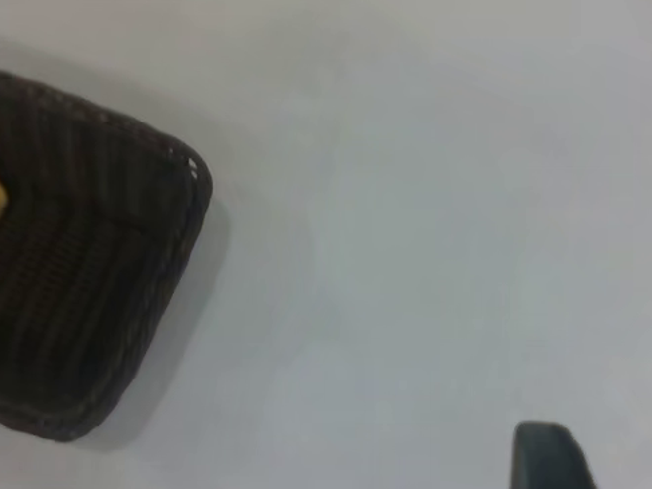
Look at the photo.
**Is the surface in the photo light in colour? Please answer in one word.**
Yes

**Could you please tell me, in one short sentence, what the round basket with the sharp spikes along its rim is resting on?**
The basket has no spikes along its rim and its visible corners are rounded rather than forming a circle, but it is resting on a plain, pale surface.

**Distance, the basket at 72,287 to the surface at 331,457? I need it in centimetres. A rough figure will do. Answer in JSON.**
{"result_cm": 21}

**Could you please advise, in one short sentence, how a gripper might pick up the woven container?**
Grip it gently by its rim and keep it level so that anything inside doesn't spill.

